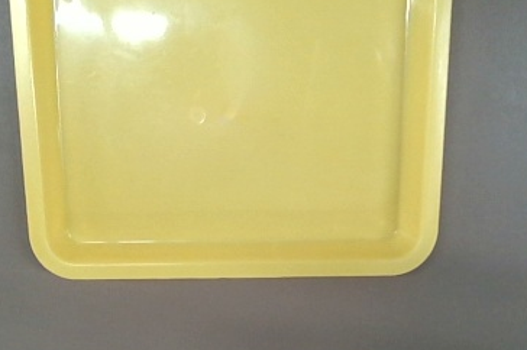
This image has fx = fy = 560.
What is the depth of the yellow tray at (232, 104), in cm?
44.1
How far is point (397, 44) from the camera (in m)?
0.455
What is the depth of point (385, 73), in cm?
46.0
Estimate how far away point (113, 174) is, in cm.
47.5
